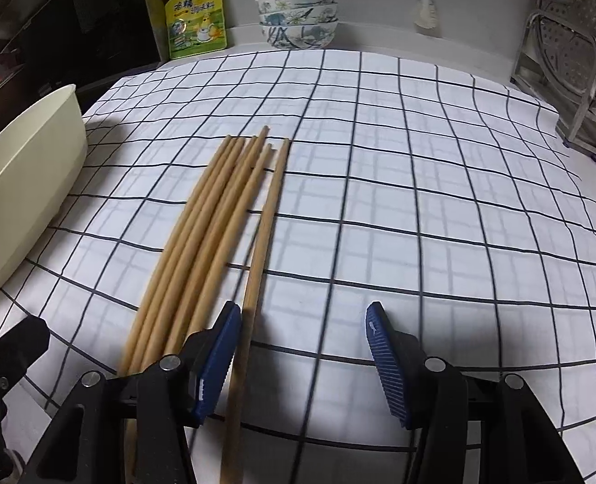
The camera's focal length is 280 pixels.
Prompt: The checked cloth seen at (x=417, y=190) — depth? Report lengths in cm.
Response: 17.5 cm.

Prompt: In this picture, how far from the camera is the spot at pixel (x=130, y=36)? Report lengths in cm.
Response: 36.3 cm.

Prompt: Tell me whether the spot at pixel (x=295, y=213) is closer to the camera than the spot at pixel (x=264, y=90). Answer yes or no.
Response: Yes.

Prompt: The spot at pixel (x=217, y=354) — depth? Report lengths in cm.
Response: 8.6 cm.

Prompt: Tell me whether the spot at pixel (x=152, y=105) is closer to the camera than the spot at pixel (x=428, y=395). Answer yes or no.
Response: No.

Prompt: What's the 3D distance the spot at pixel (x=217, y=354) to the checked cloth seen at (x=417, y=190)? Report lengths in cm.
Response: 15.7 cm.

